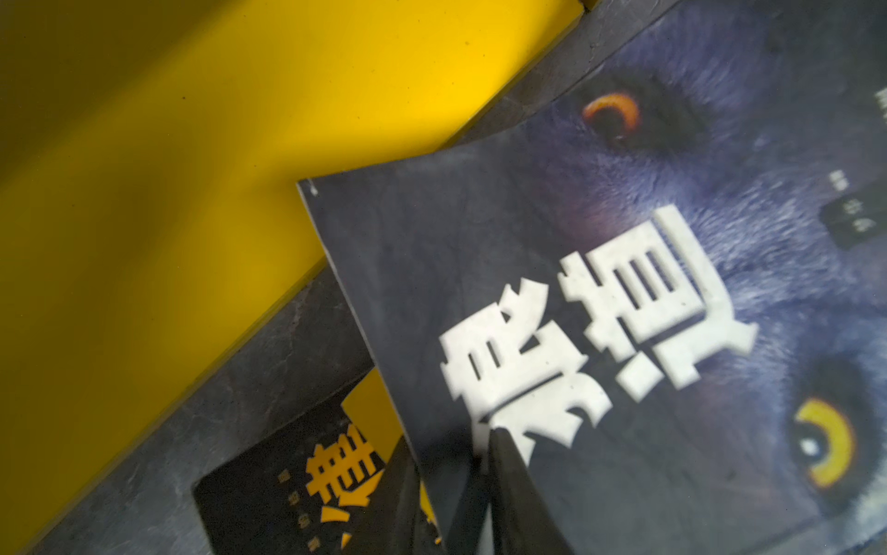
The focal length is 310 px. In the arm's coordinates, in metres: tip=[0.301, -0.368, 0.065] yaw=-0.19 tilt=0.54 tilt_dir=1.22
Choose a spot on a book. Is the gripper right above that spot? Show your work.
Book: pixel (614, 284)
Where the gripper would land: (445, 453)
Gap right in the image ≈ 0.056 m
Gap up in the image ≈ 0.047 m
Image right, in the arm's axes = (cos(yaw), sin(yaw)) = (cos(-0.19), sin(-0.19)) = (0.982, -0.189)
Image up, in the arm's axes = (-sin(yaw), cos(yaw)) = (0.189, 0.982)
Move = gap right * image right + gap up * image up = 0.056 * (0.982, -0.189) + 0.047 * (0.189, 0.982) = (0.064, 0.036) m
New position = tip + move = (0.301, -0.368) + (0.064, 0.036) = (0.365, -0.332) m
Length of the move = sqrt(0.064^2 + 0.036^2) = 0.073 m
Lined up (within 0.02 m)? 0.073 >= 0.02, so no
